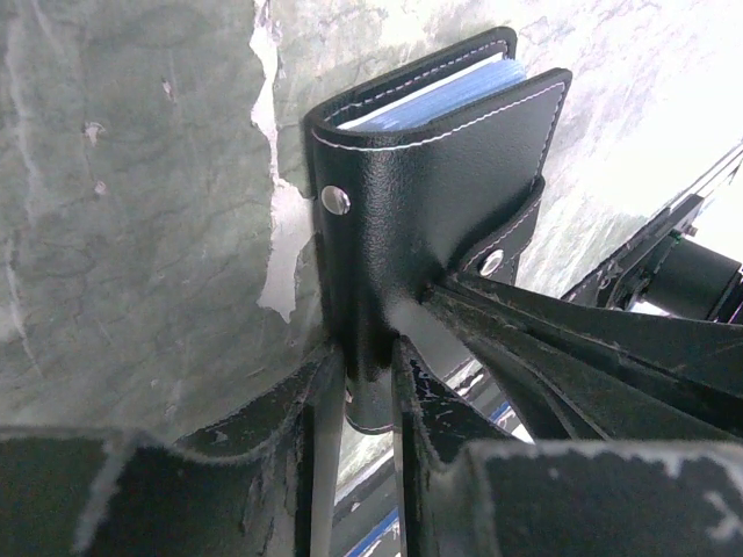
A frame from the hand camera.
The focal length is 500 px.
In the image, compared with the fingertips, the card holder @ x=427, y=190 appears higher.
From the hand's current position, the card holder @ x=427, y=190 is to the right.
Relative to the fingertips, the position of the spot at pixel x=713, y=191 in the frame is higher.
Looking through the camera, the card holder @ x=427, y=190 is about 11 cm away.
